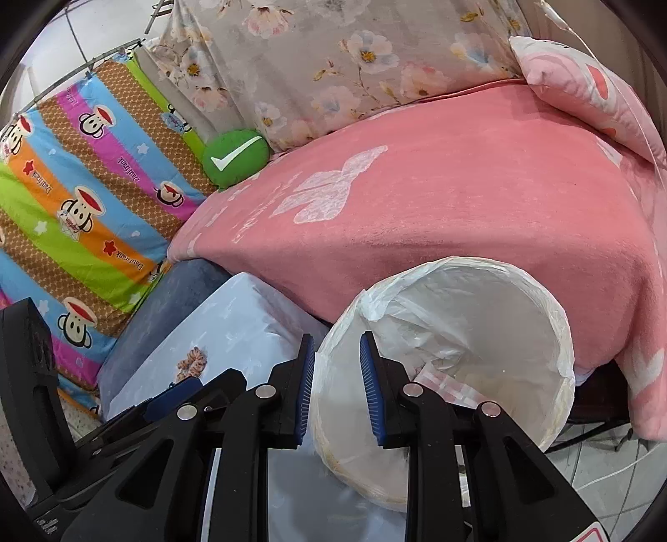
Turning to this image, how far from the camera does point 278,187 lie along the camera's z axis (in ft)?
2.34

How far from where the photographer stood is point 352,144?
2.143ft

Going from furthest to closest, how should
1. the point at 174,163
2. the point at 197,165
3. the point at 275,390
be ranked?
the point at 197,165 → the point at 174,163 → the point at 275,390

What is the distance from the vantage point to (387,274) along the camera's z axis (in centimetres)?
37.2

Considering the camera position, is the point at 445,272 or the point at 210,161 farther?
the point at 210,161

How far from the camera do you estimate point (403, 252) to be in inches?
12.82

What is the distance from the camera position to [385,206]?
0.36m

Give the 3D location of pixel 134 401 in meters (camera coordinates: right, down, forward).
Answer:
(-0.485, 0.291, 0.428)

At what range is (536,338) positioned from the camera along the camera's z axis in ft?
0.65

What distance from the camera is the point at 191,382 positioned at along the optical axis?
0.17 metres

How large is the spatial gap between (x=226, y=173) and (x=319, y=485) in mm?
1304

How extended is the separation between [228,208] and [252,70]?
61.8 centimetres

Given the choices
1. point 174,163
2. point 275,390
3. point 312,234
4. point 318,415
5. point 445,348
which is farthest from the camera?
point 174,163

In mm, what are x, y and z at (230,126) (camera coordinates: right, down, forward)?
(-547, -806, 1096)

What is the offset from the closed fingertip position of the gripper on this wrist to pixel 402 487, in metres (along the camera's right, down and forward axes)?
(0.051, 0.125, 0.019)

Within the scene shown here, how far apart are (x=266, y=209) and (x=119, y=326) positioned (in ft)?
2.93

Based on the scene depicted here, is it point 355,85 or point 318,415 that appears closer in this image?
point 318,415

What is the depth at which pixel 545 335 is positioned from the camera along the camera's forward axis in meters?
0.17

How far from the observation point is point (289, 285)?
0.55 metres

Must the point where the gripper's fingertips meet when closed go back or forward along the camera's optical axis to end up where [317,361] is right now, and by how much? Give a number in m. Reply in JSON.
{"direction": "forward", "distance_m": 0.130}

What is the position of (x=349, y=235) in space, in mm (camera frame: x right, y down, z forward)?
(19, -64, 366)

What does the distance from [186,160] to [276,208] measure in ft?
2.91

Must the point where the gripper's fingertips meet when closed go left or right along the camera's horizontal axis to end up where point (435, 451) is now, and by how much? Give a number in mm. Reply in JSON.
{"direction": "right", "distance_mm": 25}

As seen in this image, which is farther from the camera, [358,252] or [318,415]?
[358,252]

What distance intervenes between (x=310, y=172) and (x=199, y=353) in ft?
1.69

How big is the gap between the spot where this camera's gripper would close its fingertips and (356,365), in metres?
0.18

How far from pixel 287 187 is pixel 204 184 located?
2.539ft
